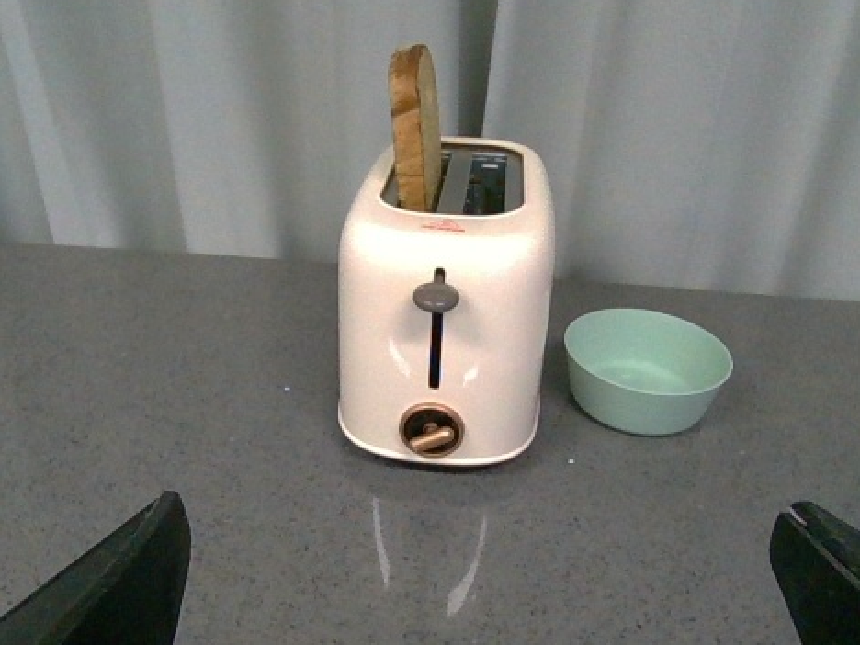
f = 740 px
Depth to the toaster, please. Use cm. Round it. Return JSON.
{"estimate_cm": 39}
